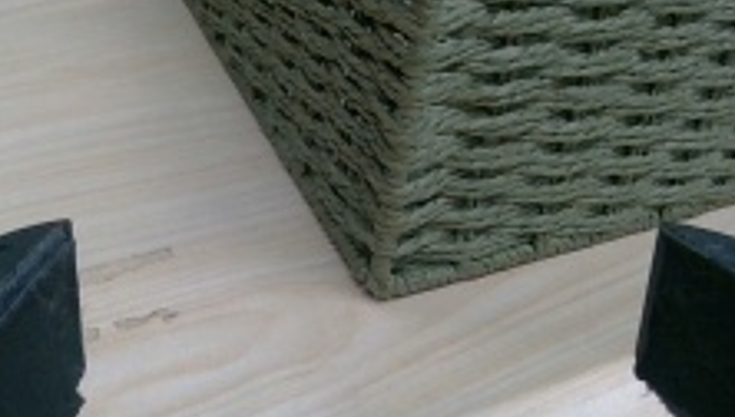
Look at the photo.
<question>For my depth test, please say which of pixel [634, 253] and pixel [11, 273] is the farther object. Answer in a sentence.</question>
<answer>That's pixel [634, 253].</answer>
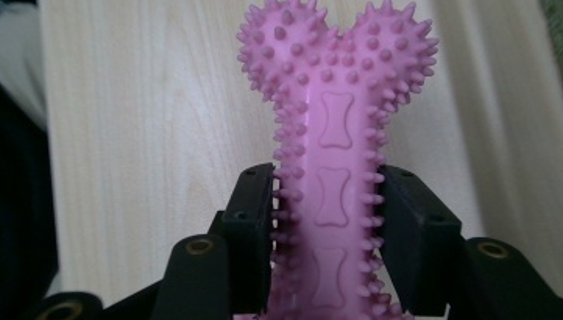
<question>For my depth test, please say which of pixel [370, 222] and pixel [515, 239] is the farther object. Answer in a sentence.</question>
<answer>That's pixel [515, 239].</answer>
